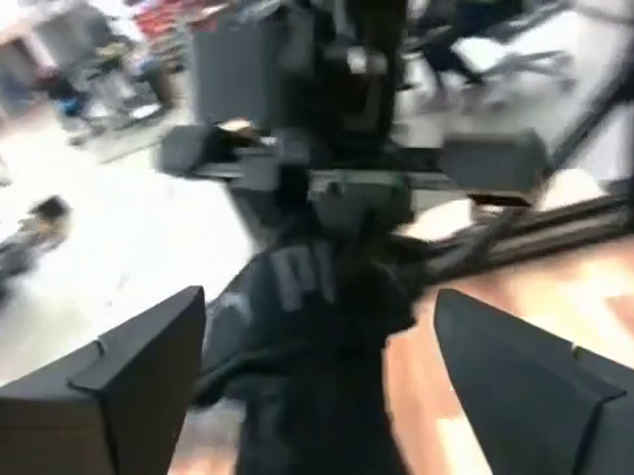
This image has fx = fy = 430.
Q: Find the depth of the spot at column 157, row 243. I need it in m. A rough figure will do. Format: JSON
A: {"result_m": 2.95}
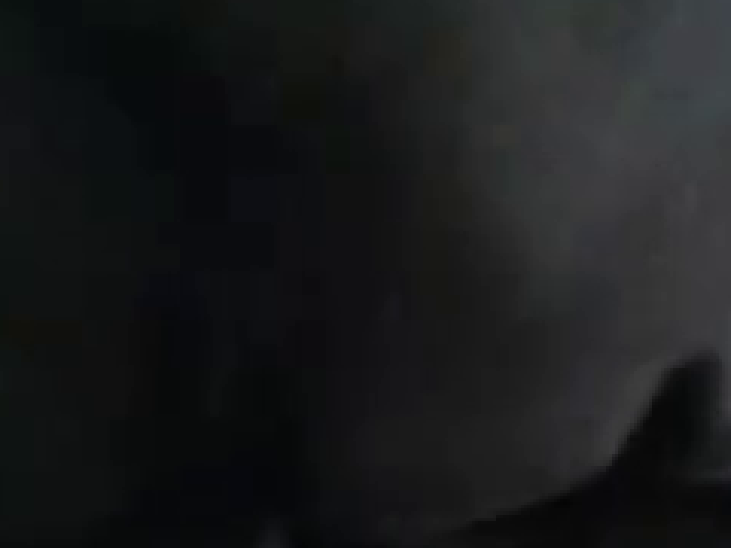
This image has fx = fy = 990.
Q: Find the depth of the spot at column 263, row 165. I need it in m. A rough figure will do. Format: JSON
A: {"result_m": 0.09}
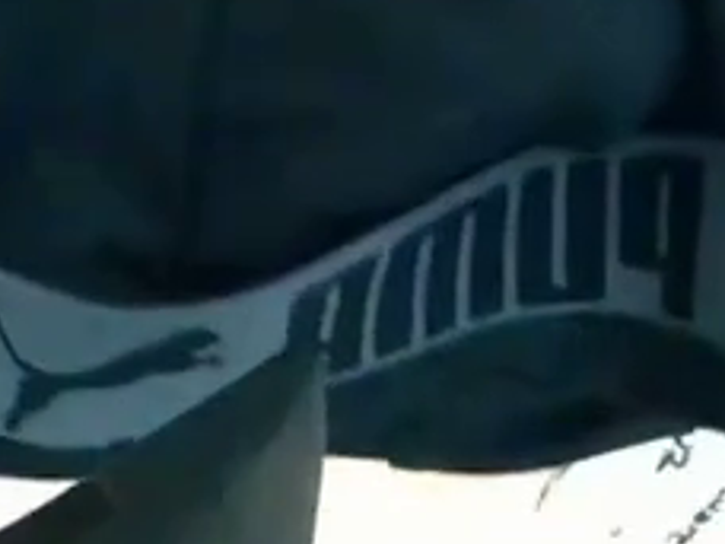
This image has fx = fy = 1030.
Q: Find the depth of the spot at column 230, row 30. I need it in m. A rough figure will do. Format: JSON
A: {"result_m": 0.16}
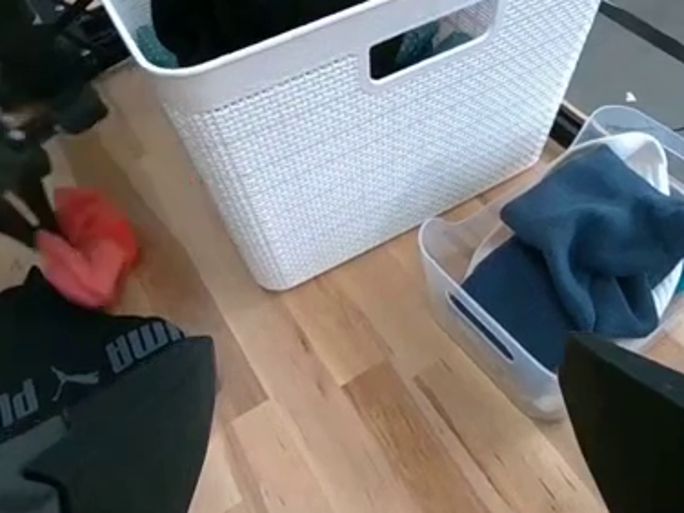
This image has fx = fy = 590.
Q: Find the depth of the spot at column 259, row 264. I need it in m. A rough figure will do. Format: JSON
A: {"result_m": 0.41}
